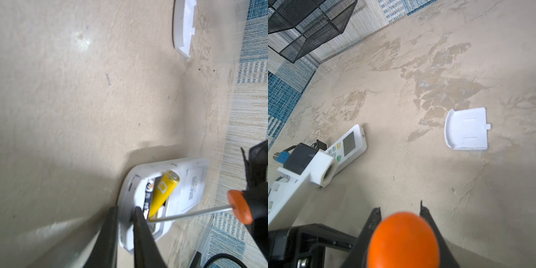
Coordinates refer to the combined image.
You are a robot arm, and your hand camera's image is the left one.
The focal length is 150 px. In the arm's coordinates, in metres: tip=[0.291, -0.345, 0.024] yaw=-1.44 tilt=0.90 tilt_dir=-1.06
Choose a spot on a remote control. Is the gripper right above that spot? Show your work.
Remote control: at (186, 168)
Going straight down, the gripper lands at: (123, 216)
Offset right in the picture ≈ 0.065 m
Offset up in the picture ≈ 0.013 m
Picture right, in the arm's axes = (cos(yaw), sin(yaw)) = (cos(-1.44), sin(-1.44)) = (0.130, -0.991)
Picture up, in the arm's axes = (-sin(yaw), cos(yaw)) = (0.991, 0.130)
Move = offset right · picture right + offset up · picture up = 0.065 · (0.130, -0.991) + 0.013 · (0.991, 0.130) = (0.021, -0.063) m
Goal = tip + move = (0.291, -0.345) + (0.021, -0.063) = (0.312, -0.408) m
Length of the move = √(0.021² + (-0.063)²) = 0.066 m
Lined up (within 0.02 m)? 0.066 ≥ 0.02, so no
